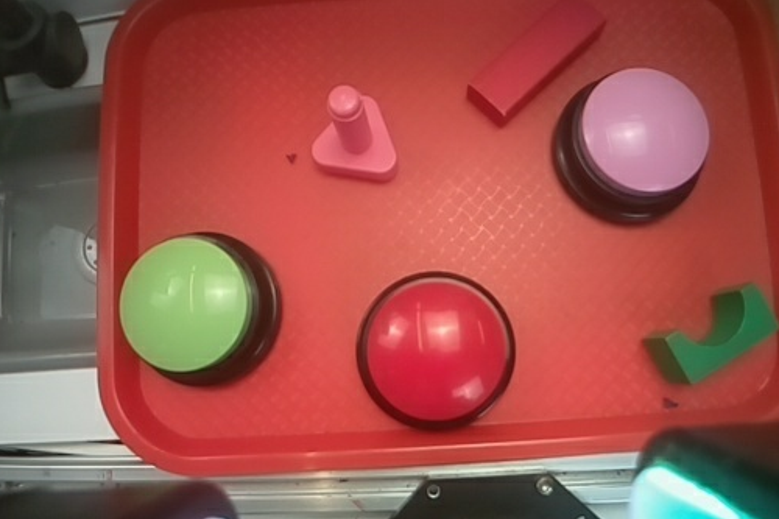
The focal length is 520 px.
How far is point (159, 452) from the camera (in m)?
0.274
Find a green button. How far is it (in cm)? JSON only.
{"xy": [190, 303], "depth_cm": 25.6}
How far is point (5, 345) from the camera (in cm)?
29.9
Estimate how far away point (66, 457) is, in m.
0.295
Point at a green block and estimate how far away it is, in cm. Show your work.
Pixel: (714, 335)
Edge pixels: (658, 370), (768, 301)
Size in pixels = √((768 - 658)² + (370 - 301)²) = 130 px
Actual size ≈ 6.8 cm
Depth = focal length × actual size / size in pixels = 520 × 6.8 / 130 = 27.2 cm
